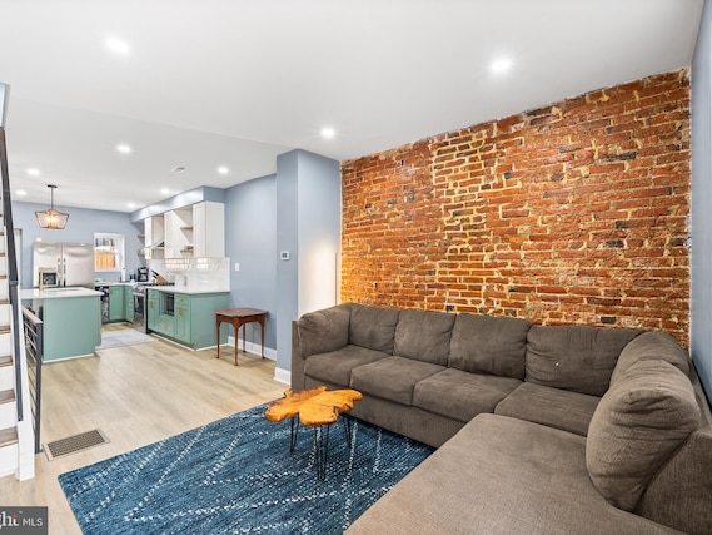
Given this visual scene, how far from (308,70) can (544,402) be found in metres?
2.56

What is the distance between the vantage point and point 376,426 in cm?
292

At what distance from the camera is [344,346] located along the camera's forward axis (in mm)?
3559

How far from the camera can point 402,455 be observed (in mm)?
2466

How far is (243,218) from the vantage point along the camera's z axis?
219 inches

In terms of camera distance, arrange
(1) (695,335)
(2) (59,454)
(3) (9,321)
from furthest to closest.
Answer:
(3) (9,321), (2) (59,454), (1) (695,335)

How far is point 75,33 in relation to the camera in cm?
197

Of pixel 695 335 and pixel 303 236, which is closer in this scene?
pixel 695 335

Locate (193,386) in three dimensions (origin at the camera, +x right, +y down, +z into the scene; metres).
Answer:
(-1.73, 1.27, 3.85)

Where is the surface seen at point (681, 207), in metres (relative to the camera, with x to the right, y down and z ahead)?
(2.06, -0.38, 2.24)

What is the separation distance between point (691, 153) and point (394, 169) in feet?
7.70

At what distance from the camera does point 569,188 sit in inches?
105

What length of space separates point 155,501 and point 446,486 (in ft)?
5.40

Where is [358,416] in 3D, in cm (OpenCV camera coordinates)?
(2, 120, 290)

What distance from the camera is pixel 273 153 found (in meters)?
4.11

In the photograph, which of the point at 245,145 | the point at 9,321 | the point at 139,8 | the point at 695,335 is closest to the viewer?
the point at 139,8

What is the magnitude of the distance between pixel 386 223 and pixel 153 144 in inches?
104

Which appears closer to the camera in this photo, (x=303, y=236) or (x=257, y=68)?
(x=257, y=68)

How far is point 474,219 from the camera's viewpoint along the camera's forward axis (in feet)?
10.4

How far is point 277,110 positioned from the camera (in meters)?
2.94

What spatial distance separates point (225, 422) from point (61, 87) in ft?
9.09

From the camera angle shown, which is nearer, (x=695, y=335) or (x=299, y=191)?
(x=695, y=335)

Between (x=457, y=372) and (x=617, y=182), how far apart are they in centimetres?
177
